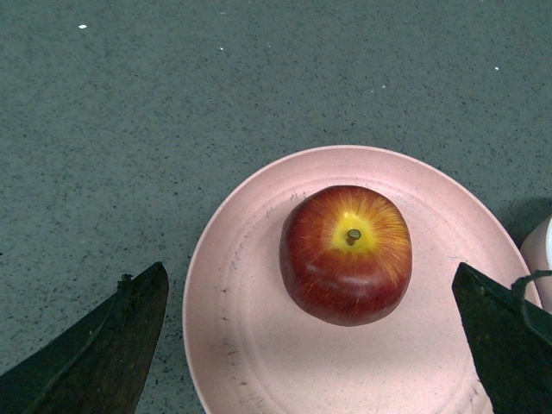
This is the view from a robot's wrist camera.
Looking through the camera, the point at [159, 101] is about 30.5 cm away.
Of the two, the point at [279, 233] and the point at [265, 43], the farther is the point at [265, 43].
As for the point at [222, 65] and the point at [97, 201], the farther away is the point at [222, 65].
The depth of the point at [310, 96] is 31.6 cm.
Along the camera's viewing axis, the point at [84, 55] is 32.4 cm out.
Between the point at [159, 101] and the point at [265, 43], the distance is 12.2 cm.
